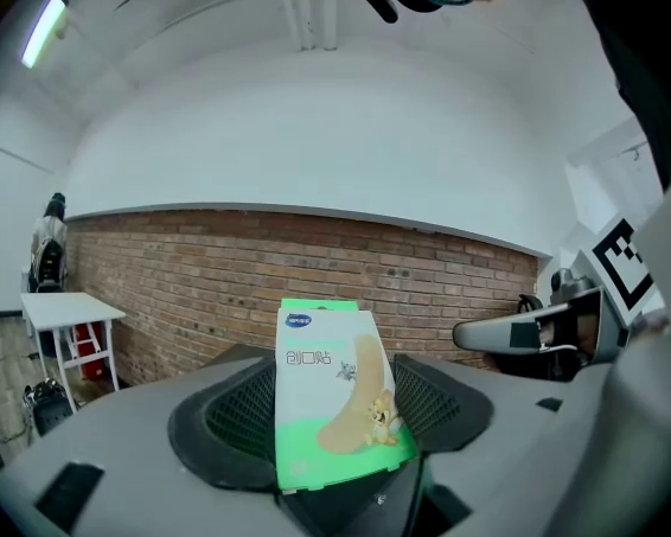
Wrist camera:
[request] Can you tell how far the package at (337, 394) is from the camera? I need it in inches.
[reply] 3.2 in
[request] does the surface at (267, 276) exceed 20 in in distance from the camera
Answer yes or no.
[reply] Yes
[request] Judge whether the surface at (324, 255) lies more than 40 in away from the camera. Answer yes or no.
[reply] No
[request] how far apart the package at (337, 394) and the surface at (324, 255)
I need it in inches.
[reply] 30.2 in
